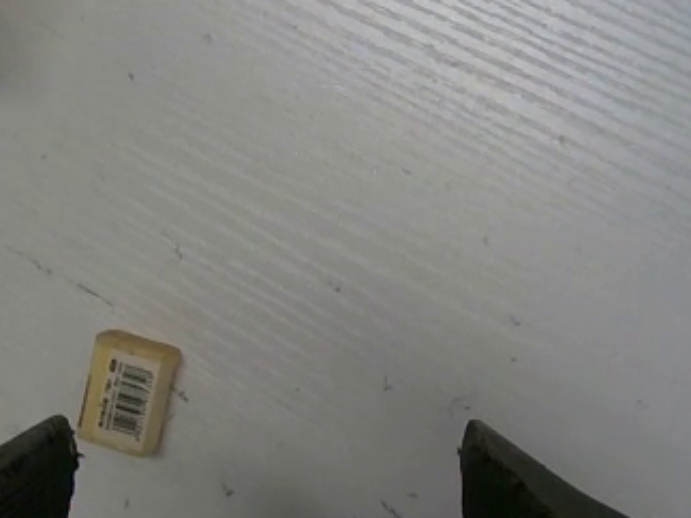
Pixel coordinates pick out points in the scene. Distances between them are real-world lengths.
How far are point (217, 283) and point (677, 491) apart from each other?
0.461ft

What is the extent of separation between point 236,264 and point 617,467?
4.74 inches

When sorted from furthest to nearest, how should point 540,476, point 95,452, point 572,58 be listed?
point 95,452
point 572,58
point 540,476

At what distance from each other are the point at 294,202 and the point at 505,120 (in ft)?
0.200

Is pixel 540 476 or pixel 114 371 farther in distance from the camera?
pixel 114 371

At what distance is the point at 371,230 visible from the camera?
0.235 m

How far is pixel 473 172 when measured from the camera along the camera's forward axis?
0.757 feet

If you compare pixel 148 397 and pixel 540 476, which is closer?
pixel 540 476

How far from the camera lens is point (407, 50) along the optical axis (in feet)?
0.758

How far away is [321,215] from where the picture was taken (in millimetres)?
237

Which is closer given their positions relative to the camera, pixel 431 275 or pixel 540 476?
pixel 540 476

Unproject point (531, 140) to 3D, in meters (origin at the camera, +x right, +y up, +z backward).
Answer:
(0.049, 0.031, -0.228)

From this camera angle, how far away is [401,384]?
23.7 cm

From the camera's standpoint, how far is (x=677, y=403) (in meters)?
0.227

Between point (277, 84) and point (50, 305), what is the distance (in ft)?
0.310

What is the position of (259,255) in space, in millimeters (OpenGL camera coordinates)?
(-25, 1, -240)

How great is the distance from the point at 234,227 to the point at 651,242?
11.3cm

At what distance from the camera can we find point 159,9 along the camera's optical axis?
0.787 feet

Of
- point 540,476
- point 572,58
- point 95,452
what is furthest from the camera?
point 95,452

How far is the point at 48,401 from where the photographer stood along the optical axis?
25.2 cm

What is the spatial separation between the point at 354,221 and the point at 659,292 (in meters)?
0.084

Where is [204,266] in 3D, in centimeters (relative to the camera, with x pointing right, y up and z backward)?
(-4.1, -0.2, -24.2)

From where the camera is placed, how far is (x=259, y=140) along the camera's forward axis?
0.781ft
